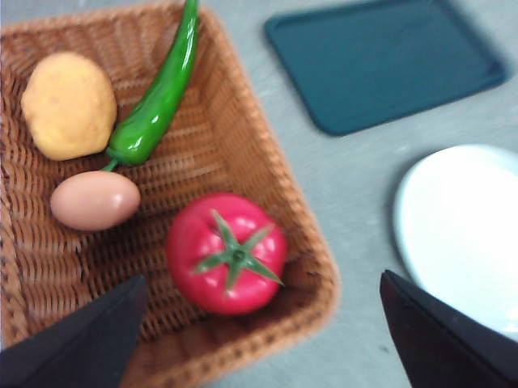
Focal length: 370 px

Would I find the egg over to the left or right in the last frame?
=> left
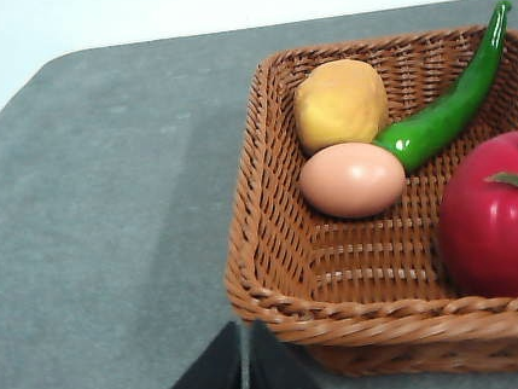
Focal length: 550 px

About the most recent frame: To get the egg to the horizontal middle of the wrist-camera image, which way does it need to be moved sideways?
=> left
